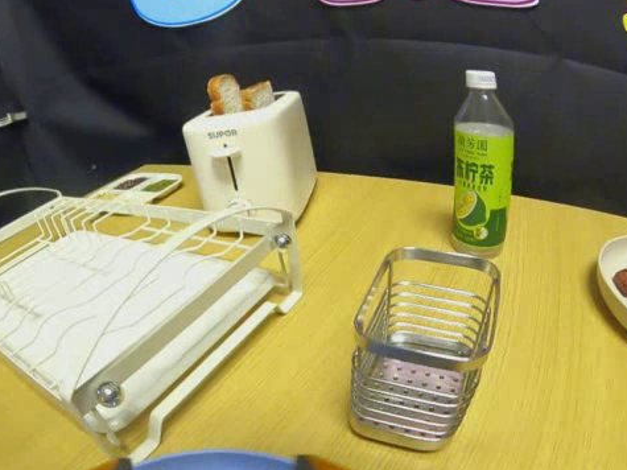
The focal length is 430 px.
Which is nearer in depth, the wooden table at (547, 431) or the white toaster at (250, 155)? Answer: Depth-wise, of the wooden table at (547, 431) and the white toaster at (250, 155), the nearer is the wooden table.
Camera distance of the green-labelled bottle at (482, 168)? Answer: The distance between the lens and the green-labelled bottle at (482, 168) is 0.387 meters.
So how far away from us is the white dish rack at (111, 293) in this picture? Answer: Looking through the camera, the white dish rack at (111, 293) is about 0.416 meters away.
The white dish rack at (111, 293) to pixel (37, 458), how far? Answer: In the real scene, the white dish rack at (111, 293) and pixel (37, 458) are separated by 0.227 meters, point to point.
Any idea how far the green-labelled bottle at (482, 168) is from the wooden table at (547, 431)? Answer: A string stretched from the green-labelled bottle at (482, 168) to the wooden table at (547, 431) would measure 0.265 meters.
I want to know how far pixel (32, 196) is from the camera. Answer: Pixel (32, 196) sits 0.973 meters from the camera.
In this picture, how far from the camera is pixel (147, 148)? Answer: The z-distance from the camera to pixel (147, 148) is 0.883 meters.
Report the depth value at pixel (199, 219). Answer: The range from the camera to pixel (199, 219) is 0.427 meters.
